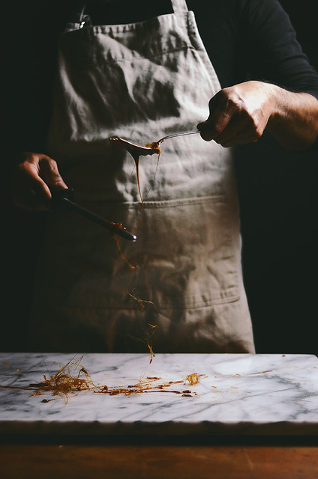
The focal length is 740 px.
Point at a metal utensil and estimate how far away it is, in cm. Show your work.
Position in the image: (147, 147)
Endpoints: (111, 141), (199, 132)
Apparent size = √((199 − 111)² + (141 − 132)²) = 88 px
Real size ≈ 13.8 cm
Depth = focal length × real size / apparent size = 740 × 13.8 / 88 = 116.0 cm
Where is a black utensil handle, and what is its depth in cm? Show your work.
Position in the image: (69, 203)
Endpoints: (49, 188), (135, 239)
Apparent size = √((135 − 49)² + (239 − 188)²) = 100 px
Real size ≈ 14.9 cm
Depth = focal length × real size / apparent size = 740 × 14.9 / 100 = 110.3 cm
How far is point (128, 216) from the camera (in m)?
1.243
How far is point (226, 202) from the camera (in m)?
1.283
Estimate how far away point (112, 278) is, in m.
1.239
